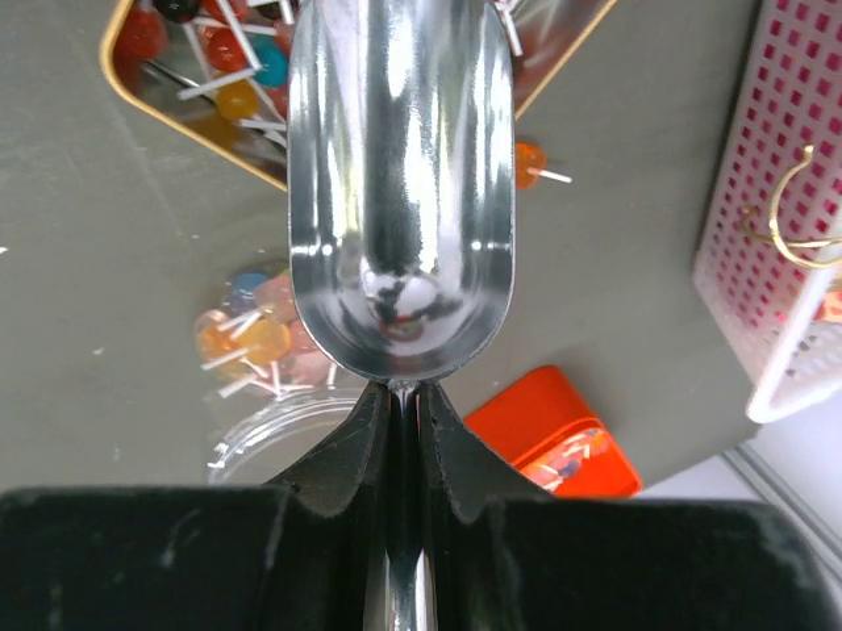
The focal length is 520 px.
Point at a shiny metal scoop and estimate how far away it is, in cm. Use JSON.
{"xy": [401, 137], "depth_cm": 11.5}
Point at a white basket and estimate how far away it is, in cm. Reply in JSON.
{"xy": [761, 296], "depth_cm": 28.8}
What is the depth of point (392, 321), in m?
0.123
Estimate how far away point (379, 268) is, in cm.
12.1
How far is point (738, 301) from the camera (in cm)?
31.5
